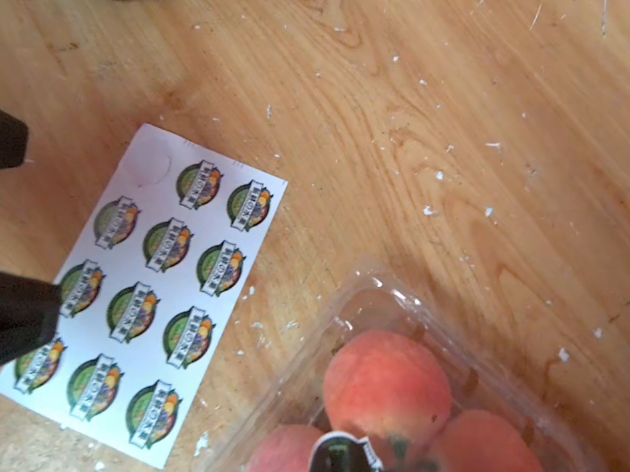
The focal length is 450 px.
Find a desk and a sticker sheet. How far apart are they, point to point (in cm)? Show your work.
Desk: pixel (545, 105), depth ≈ 22.7 cm
Sticker sheet: pixel (158, 283), depth ≈ 19.2 cm
Difference in the image plane ≈ 19.8 cm
Depth difference = 22.7 - 19.2 = 3.5 cm
Distance = √(difference in the image plane² + depth difference²) = √(19.8² + 3.5²) = 20.1 cm
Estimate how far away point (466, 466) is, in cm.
14.7
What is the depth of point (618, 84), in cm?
23.2
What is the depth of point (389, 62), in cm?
23.2
